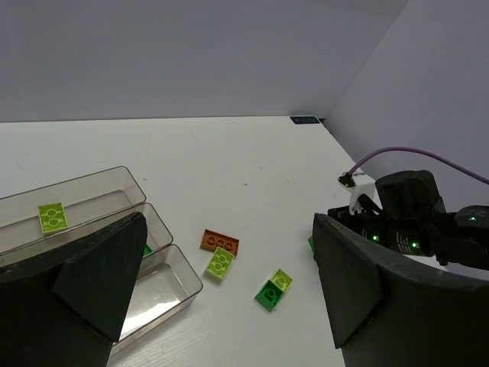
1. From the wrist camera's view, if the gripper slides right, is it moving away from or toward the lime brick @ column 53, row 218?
away from
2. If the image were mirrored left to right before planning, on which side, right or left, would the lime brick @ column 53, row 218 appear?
right
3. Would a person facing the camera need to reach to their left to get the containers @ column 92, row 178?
no
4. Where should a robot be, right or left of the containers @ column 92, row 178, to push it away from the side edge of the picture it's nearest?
left
